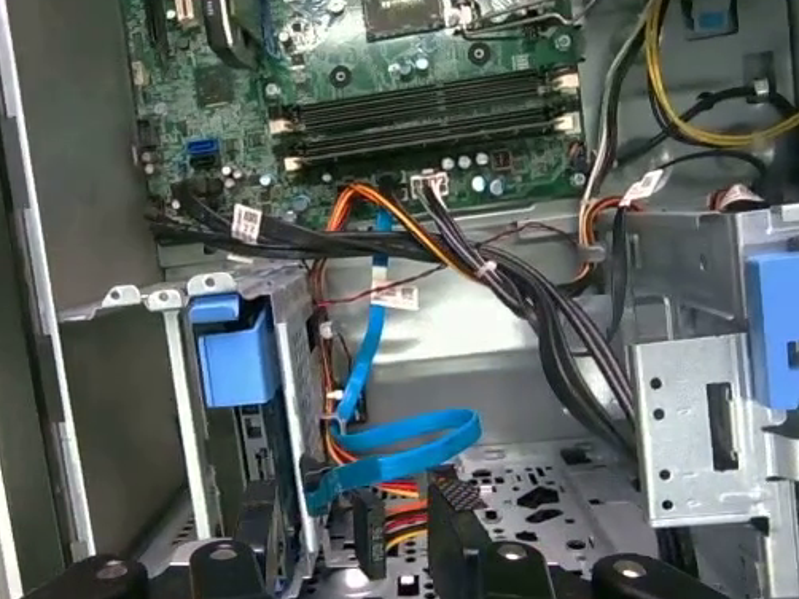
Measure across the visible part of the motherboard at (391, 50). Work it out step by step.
Actual size ≈ 25.0 cm
Edges: (129, 50), (580, 50)
Size in the image = 580 - 129 = 451 px
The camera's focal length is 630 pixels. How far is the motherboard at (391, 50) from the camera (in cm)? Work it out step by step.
Depth = focal length * actual size / size in the image = 630 * 25.0 / 451 = 34.9 cm
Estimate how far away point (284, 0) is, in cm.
35.2
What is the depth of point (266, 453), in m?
0.231
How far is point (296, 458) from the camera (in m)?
0.235
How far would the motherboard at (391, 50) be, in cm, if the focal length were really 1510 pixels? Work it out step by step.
Depth = focal length * actual size / size in the image = 1510 * 25.0 / 451 = 83.7 cm
